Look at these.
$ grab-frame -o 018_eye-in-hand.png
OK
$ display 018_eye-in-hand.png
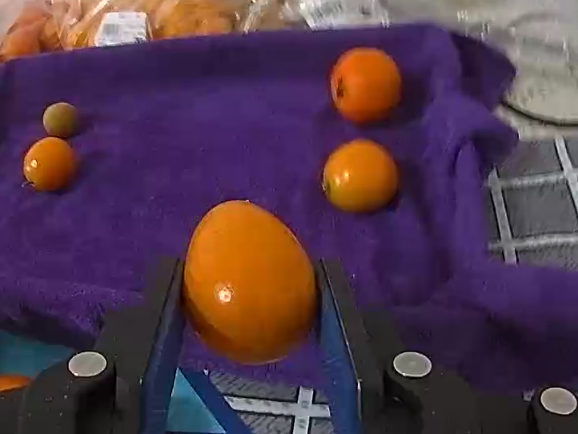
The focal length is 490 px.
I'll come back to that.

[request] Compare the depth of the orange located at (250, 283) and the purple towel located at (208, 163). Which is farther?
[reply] the purple towel
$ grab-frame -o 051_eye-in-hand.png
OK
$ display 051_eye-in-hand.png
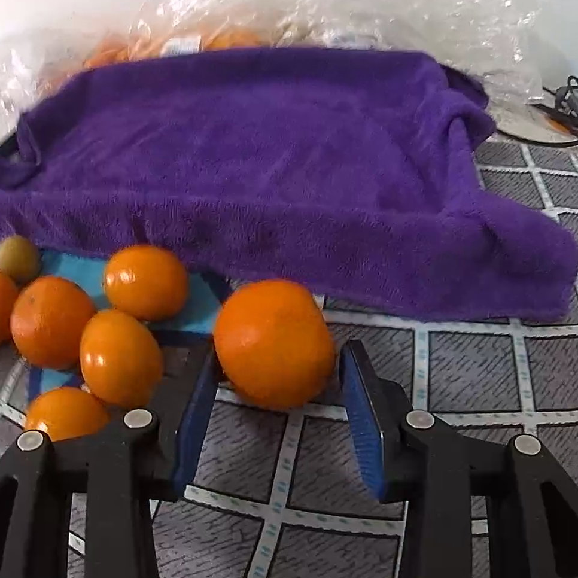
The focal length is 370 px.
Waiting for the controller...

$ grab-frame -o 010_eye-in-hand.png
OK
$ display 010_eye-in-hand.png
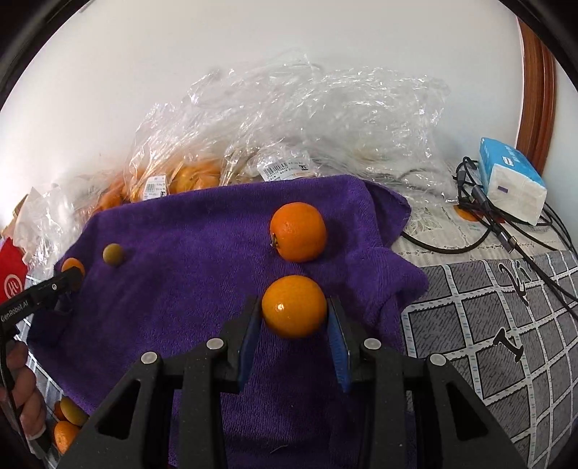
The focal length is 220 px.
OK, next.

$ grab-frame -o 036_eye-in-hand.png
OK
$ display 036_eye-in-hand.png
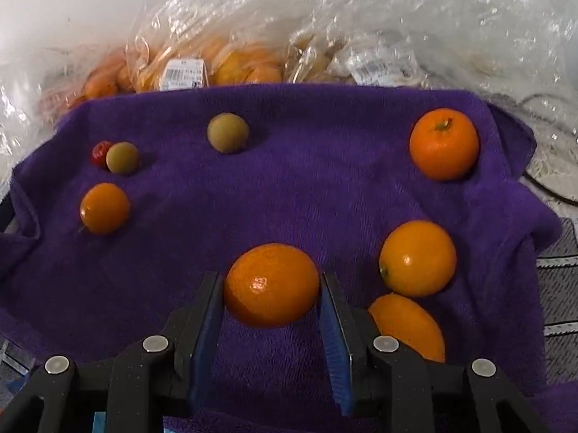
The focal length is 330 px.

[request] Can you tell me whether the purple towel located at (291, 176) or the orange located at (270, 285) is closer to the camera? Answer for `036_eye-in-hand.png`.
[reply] the orange
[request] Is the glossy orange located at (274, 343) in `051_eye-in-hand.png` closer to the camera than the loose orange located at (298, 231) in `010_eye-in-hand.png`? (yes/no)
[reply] yes
